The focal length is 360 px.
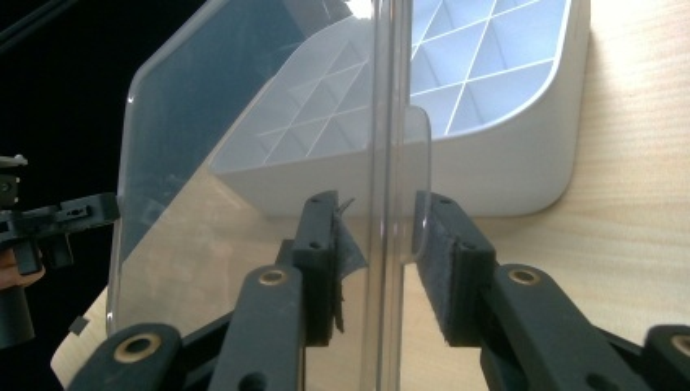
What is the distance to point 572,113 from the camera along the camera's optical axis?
198mm

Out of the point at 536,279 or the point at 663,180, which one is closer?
the point at 536,279

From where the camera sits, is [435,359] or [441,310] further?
[435,359]

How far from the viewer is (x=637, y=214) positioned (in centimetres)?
17.8

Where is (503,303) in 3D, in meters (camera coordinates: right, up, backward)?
(0.029, -0.020, -0.064)

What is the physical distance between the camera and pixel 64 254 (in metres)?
0.35

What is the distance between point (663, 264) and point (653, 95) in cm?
11.7

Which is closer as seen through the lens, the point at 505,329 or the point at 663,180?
the point at 505,329

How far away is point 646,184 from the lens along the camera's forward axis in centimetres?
18.4

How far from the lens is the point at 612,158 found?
203mm

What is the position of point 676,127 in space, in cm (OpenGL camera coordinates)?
(18.4, 3.7, -19.5)

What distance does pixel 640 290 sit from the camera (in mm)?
158

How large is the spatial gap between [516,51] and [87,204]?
0.39 m

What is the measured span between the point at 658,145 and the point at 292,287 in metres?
0.23

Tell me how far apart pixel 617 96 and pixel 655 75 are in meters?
0.02

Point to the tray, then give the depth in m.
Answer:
[505,153], 0.176 m

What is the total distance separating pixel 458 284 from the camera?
0.07 metres

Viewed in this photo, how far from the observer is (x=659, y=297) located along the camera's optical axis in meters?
0.15
